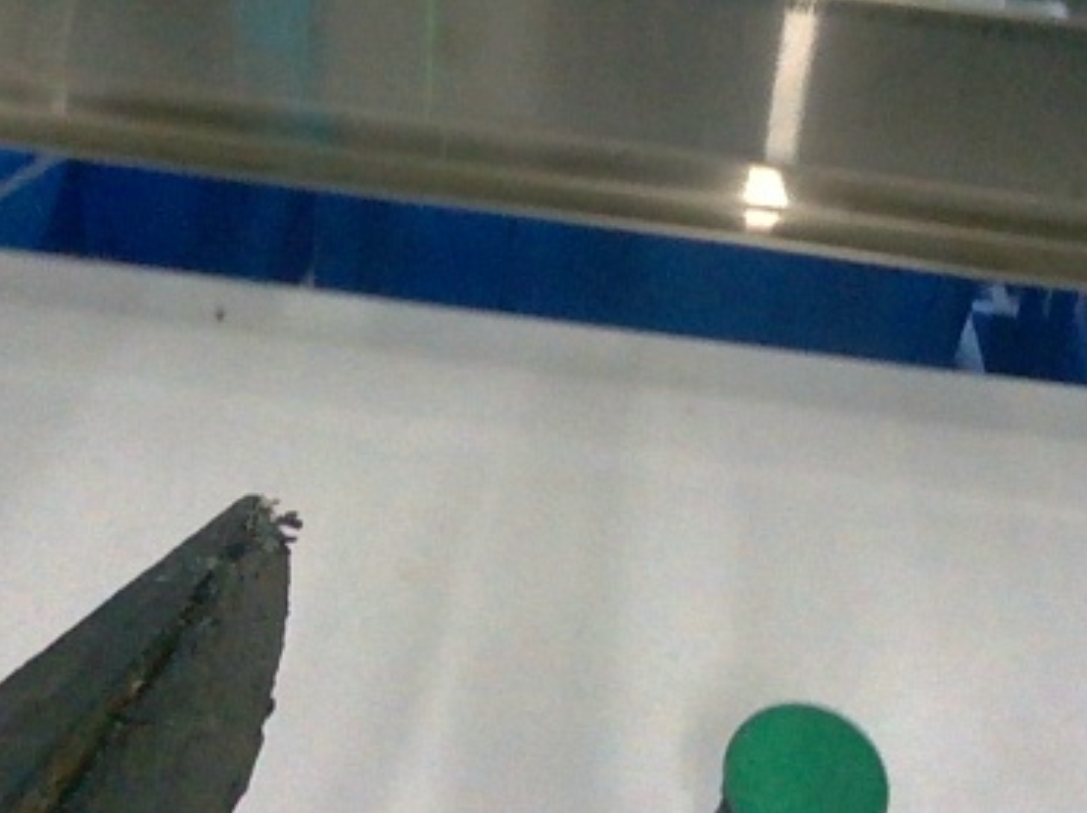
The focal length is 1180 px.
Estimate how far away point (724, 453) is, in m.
0.464
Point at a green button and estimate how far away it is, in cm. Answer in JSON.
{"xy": [803, 779], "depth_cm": 26.7}
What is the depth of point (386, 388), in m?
0.472
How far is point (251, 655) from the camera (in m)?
0.093
